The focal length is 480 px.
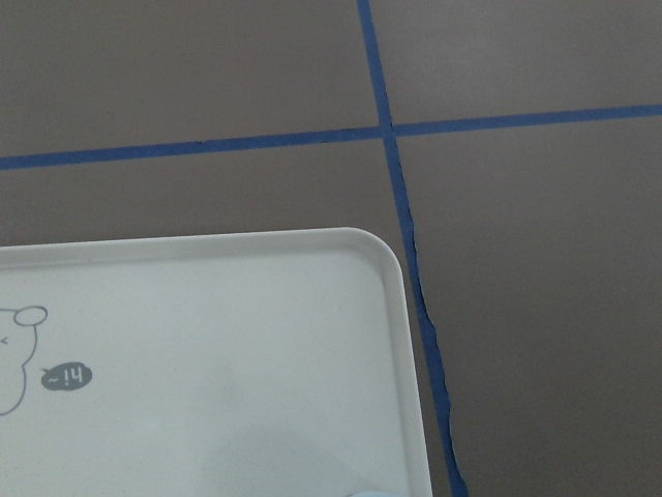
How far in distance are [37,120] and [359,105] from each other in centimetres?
22.6

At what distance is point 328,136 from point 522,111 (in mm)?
149

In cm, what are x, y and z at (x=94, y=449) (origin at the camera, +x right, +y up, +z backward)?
(-13.3, -11.2, -27.0)

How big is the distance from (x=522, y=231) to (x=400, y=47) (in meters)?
0.170

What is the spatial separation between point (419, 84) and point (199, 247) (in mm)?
203

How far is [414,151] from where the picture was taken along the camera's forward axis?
0.345m

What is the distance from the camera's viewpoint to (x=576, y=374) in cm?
30.3

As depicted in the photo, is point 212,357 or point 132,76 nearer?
point 212,357

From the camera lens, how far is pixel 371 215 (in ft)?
1.074

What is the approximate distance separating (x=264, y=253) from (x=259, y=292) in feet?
0.086

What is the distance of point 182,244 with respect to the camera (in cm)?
30.7

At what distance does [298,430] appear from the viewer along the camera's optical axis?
28.1 cm

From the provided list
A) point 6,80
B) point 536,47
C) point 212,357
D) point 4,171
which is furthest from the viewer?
point 536,47

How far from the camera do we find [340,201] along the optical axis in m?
0.329

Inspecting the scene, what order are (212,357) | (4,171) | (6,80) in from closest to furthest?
(212,357)
(4,171)
(6,80)

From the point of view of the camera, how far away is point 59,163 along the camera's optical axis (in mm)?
324

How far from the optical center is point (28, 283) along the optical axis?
29.5cm

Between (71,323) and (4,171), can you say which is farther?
(4,171)

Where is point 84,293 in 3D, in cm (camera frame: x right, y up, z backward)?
(-15.2, -2.6, -29.6)

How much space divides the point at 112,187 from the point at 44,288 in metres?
0.076

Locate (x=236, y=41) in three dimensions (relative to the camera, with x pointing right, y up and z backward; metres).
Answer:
(-0.072, 0.158, -0.364)

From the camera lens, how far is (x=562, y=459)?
0.286 meters

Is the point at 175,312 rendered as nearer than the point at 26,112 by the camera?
Yes
